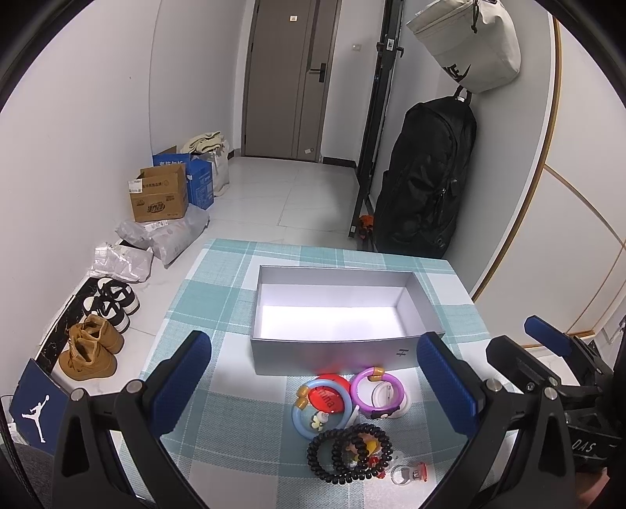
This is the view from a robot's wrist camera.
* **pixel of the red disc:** x=326, y=396
